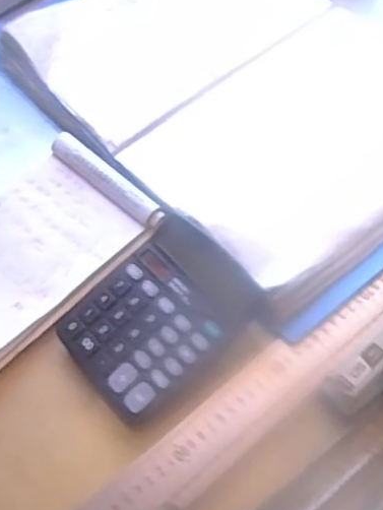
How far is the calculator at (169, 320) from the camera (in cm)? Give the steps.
Endpoints: (90, 385), (227, 253)
Physical size ≈ 15.0 cm
Size in the image = sqrt((227 - 90)^2 + (385 - 253)^2) = 190 px
Focal length ≈ 700 px
Depth = focal length * physical size / size in the image = 700 * 15.0 / 190 = 55.3 cm
